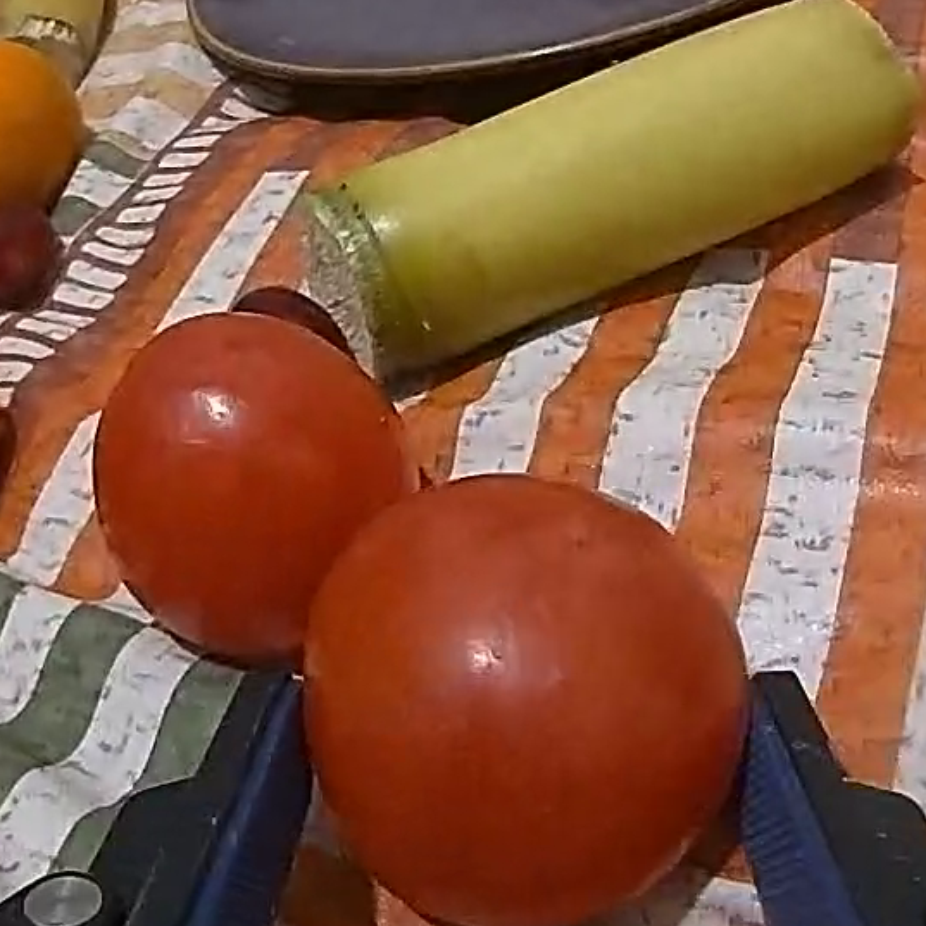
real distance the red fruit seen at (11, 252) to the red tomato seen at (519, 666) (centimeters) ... 16.8
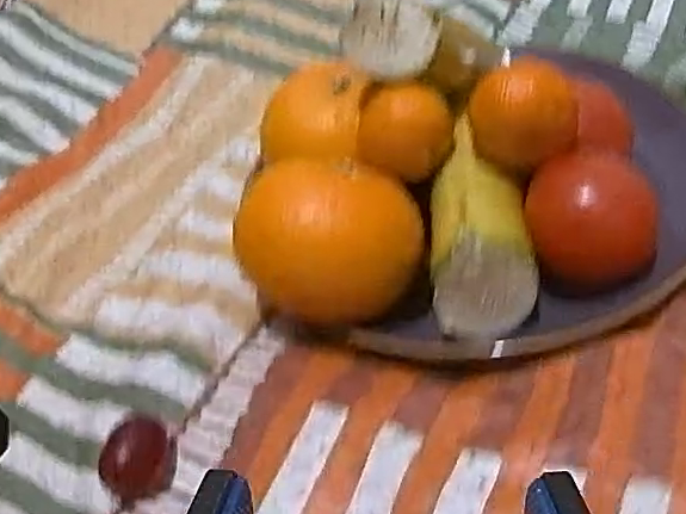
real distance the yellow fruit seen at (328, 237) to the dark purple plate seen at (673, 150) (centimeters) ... 15.0
